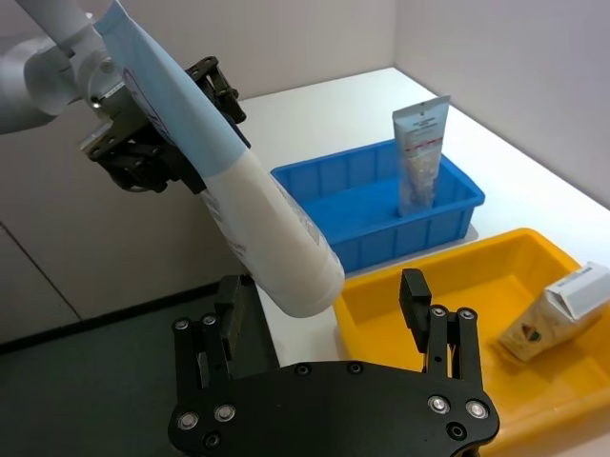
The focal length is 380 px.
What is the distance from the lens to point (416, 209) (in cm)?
50.6

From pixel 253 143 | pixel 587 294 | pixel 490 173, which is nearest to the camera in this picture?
pixel 587 294

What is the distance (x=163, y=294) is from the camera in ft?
4.216

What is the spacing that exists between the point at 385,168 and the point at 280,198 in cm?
44.1

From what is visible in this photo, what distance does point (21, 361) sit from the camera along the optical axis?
1222 mm

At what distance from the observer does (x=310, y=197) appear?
59.0 centimetres

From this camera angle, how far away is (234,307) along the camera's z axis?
0.162m

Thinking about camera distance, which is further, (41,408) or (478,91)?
(41,408)

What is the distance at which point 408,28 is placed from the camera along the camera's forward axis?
84.0cm

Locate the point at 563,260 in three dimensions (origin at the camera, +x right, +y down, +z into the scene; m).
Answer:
(0.255, 0.033, 0.367)

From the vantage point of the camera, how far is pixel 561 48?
482mm

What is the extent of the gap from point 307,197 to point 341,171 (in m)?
0.066

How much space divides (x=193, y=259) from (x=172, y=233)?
13.3cm

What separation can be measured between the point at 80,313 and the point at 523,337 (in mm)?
1319

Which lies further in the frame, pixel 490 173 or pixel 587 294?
pixel 490 173

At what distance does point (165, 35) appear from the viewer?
2.625 feet

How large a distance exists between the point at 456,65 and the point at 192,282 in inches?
40.02

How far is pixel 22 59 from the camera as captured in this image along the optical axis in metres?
0.331

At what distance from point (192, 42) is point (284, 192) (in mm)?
791

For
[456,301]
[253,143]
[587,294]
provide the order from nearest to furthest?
[587,294] → [456,301] → [253,143]

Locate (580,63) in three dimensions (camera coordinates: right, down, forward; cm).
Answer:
(34.2, -20.5, 46.3)

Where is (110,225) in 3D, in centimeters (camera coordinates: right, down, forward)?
(-54.1, -0.6, 102.5)

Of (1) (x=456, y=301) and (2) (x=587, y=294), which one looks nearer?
(2) (x=587, y=294)
